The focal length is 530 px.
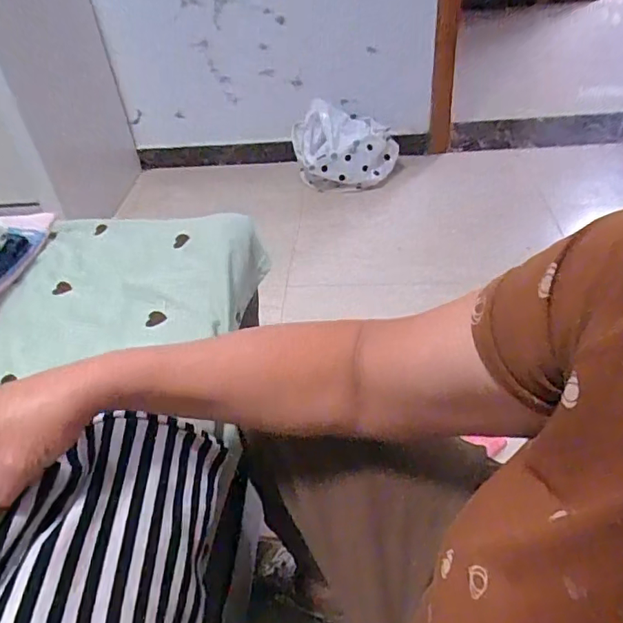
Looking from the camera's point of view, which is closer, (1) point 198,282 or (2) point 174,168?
(1) point 198,282

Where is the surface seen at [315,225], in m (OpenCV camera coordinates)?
(0.012, -0.268, 1.636)

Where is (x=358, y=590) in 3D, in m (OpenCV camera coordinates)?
(0.043, 0.254, 0.481)

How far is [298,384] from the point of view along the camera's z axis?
402 millimetres

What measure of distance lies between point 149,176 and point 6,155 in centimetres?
53.0

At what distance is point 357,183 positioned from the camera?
1760mm

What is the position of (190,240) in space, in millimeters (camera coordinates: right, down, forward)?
(-156, -91, 681)

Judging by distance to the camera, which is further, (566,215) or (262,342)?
(566,215)

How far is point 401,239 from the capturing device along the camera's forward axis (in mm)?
1553

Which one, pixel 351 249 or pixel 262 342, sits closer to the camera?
pixel 262 342

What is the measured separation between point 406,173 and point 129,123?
3.253ft

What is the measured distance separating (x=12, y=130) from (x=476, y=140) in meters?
1.60

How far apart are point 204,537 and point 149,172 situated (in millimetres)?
1821

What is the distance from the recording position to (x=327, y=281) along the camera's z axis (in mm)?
1408

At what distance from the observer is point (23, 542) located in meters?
0.36

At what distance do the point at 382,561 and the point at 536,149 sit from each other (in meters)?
1.80

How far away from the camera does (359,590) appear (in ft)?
1.58

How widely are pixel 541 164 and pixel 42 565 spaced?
1.88 meters

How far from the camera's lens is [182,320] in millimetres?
584

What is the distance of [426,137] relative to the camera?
1.97 m

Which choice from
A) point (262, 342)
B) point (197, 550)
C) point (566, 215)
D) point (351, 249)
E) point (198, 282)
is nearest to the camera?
point (262, 342)

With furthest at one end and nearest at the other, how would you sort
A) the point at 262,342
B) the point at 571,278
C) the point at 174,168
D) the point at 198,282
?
the point at 174,168 > the point at 198,282 > the point at 262,342 > the point at 571,278

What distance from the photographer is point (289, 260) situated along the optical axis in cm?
151.9
